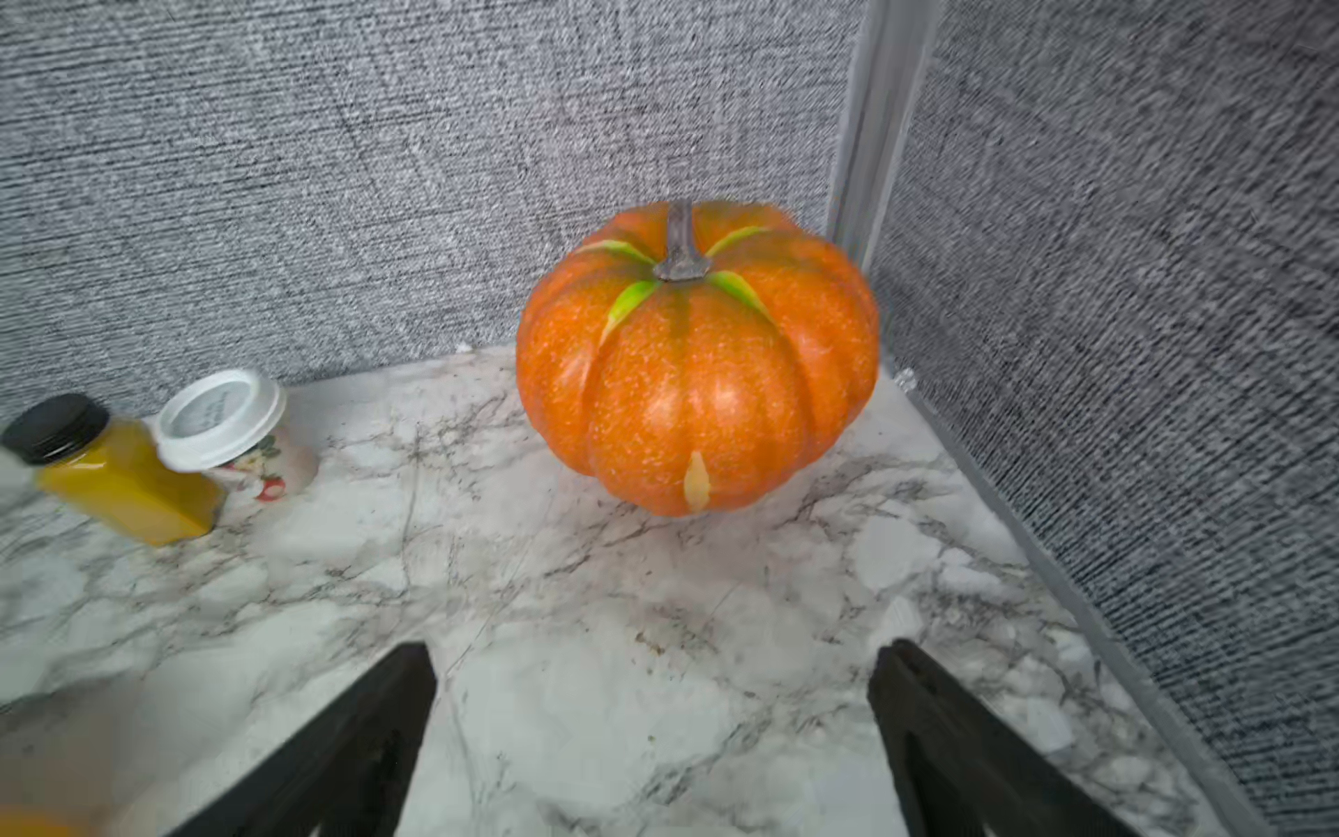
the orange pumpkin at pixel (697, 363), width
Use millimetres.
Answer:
about 197mm
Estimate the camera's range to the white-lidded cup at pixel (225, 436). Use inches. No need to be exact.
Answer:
about 12in
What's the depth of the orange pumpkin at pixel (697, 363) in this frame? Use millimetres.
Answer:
about 223mm
